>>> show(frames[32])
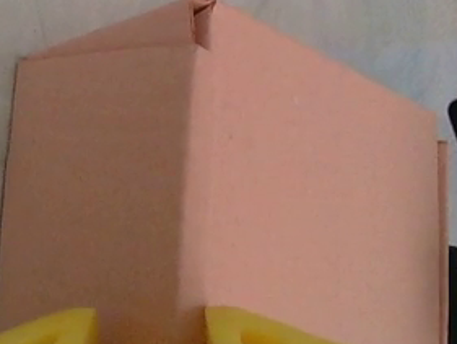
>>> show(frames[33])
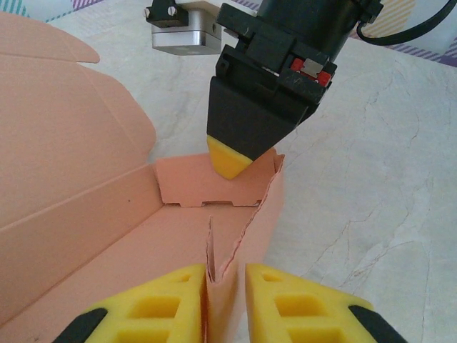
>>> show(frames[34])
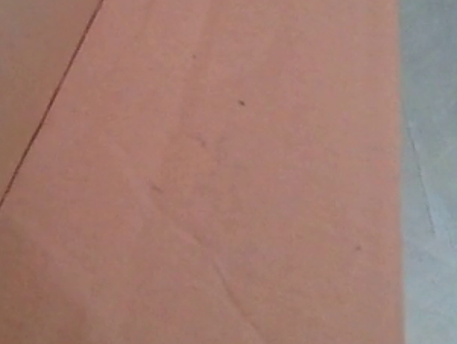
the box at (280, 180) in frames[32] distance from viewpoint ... 12.1 centimetres
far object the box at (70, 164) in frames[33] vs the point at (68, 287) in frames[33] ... the box at (70, 164) in frames[33]
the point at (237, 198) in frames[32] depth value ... 10.6 centimetres
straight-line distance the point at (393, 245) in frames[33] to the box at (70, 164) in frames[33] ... 26.1 centimetres
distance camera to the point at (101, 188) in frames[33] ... 18.4 centimetres
